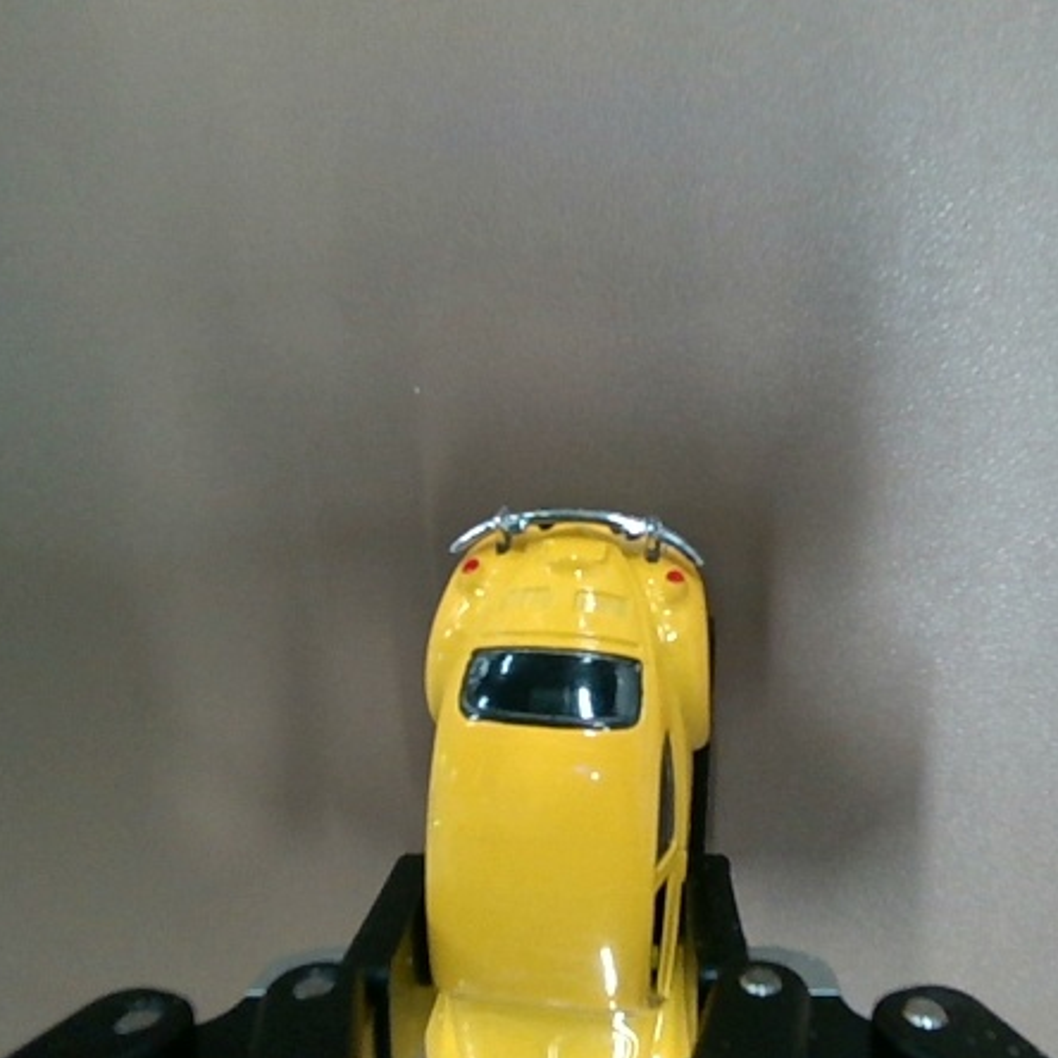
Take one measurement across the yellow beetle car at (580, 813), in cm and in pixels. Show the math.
True size ≈ 3.8 cm
Endpoints: (427, 813), (692, 813)
Size in pixels = 692 − 427 = 265 px
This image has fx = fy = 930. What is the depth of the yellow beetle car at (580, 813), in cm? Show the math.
Depth = focal length × true size / size in pixels = 930 × 3.8 / 265 = 13.3 cm
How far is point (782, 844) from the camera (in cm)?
16.4
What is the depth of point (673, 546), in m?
0.156
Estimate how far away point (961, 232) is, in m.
0.144
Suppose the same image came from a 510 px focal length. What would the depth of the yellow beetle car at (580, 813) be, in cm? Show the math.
Depth = focal length × true size / size in pixels = 510 × 3.8 / 265 = 7.3 cm
